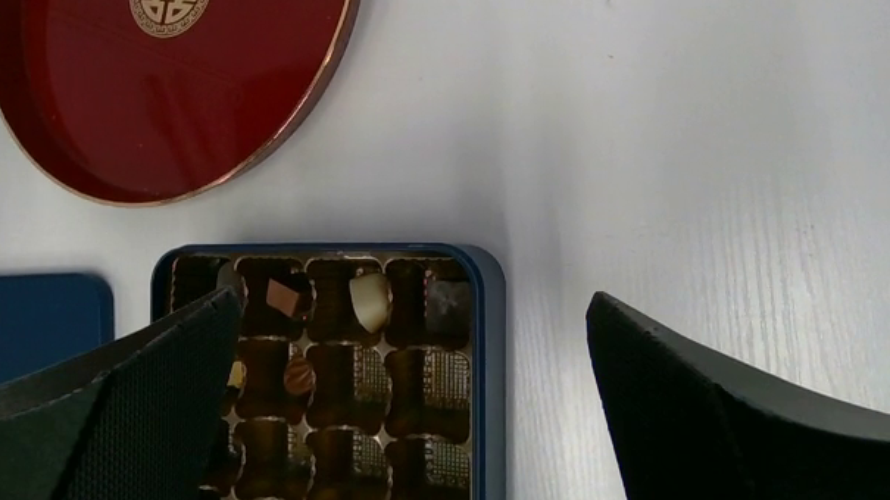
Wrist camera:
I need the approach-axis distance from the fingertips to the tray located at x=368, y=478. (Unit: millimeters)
About 17 mm along the axis.
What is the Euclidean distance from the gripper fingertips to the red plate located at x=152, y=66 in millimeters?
324 mm away.
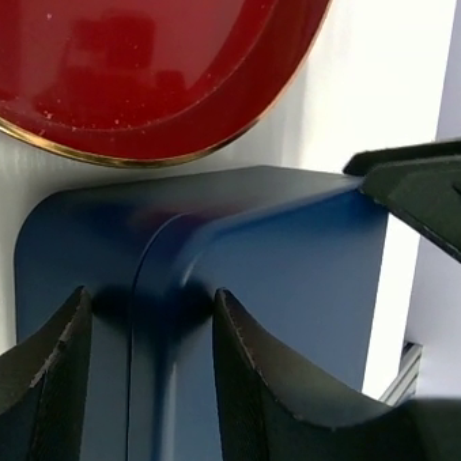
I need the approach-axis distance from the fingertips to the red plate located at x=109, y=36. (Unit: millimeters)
About 81 mm along the axis.
